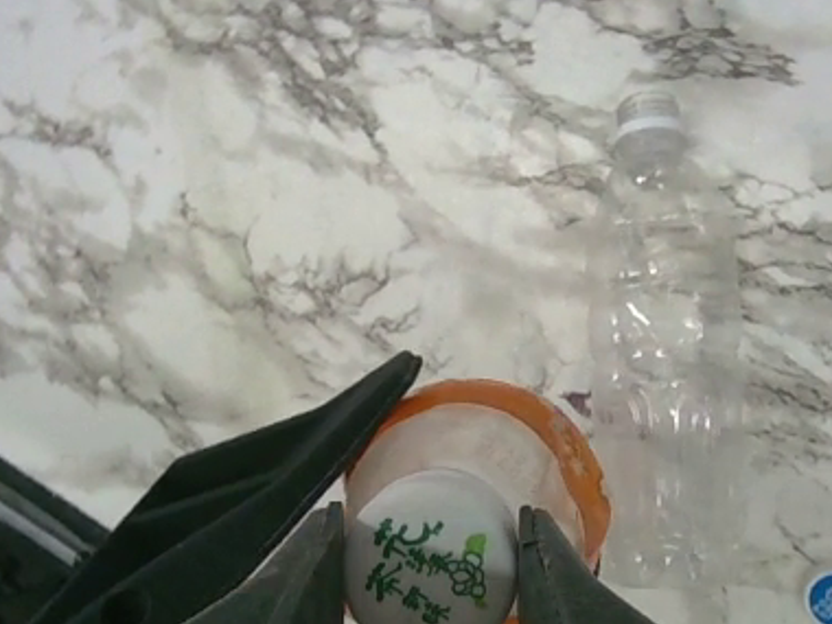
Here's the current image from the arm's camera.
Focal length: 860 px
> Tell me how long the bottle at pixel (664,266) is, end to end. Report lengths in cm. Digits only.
22.6
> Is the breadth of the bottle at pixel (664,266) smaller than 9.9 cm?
yes
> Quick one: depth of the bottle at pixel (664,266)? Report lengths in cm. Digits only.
39.8
